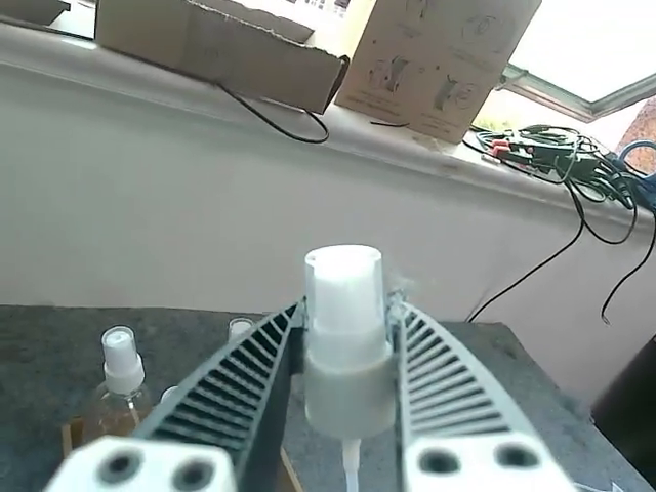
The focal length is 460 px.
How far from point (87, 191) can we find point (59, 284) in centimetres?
10.8

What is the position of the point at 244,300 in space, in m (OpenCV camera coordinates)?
(-0.101, 0.067, 0.558)

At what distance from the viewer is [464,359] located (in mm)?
101

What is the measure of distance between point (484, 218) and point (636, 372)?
840 mm

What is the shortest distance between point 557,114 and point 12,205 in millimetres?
1221

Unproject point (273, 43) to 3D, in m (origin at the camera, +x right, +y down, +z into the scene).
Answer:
(-0.041, -0.151, 0.348)

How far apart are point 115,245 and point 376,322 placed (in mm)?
406

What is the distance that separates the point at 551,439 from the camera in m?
0.58

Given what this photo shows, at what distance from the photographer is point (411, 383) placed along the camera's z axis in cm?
9.7

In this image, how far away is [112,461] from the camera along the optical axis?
0.07 metres

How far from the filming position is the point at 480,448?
0.07m

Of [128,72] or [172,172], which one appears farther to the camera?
[172,172]

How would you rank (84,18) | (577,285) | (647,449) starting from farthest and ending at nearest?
(647,449) → (577,285) → (84,18)

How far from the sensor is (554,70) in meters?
1.10

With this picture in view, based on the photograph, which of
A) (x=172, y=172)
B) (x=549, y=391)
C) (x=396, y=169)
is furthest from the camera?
(x=549, y=391)

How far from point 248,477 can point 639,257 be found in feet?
3.06

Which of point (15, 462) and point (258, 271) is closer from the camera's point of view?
point (15, 462)

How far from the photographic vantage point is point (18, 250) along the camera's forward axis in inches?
16.69

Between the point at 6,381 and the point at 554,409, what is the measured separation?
25.20 inches

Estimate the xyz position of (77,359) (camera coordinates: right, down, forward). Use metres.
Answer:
(-0.231, 0.105, 0.428)

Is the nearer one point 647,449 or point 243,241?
point 243,241

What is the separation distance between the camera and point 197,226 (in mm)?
478

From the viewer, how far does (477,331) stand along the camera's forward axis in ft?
2.45
